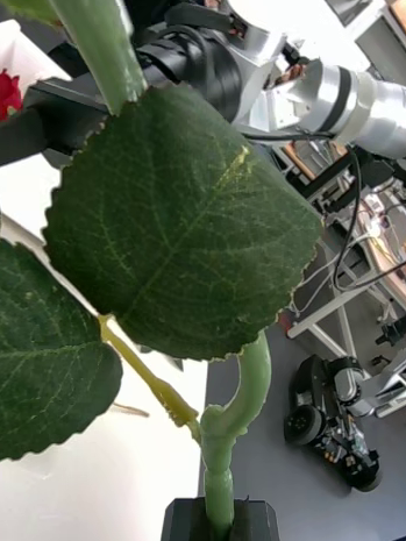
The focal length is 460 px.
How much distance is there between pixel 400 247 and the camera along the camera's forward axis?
132.84 inches

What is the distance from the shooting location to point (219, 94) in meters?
0.360

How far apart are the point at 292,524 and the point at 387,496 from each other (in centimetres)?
105.8

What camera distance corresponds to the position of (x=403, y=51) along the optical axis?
496.3 cm

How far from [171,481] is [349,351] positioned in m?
2.792

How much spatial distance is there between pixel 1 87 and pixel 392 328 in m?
1.968

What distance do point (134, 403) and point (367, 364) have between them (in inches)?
124.45

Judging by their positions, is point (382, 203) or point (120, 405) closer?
point (120, 405)

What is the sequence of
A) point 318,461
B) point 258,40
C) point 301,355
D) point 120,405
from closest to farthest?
point 258,40, point 120,405, point 318,461, point 301,355

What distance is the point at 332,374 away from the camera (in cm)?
251.3

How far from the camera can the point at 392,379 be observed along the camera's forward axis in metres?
2.219

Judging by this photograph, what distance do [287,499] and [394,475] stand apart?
127.0 centimetres

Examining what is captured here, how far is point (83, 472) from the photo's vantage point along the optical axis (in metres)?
0.468

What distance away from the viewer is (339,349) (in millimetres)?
2959

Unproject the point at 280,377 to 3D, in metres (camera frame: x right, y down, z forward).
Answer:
(0.435, 0.599, 2.513)

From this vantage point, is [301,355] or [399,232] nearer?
[301,355]

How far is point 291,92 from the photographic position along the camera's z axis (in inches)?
18.41

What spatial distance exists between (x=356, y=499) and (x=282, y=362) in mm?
814

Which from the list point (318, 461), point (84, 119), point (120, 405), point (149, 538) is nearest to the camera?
point (84, 119)

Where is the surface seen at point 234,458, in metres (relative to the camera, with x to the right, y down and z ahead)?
(0.128, 0.771, 1.832)

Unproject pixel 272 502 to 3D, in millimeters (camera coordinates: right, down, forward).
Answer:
(287, 957, 1832)

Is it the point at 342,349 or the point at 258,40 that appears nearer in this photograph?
the point at 258,40

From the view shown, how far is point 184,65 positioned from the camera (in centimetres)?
34.2
